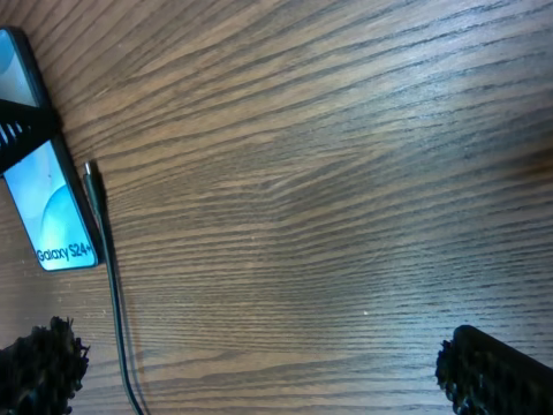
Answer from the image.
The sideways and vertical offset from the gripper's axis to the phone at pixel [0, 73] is 17.1 centimeters to the left and 5.0 centimeters up.
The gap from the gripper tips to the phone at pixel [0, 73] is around 24.8 centimeters.
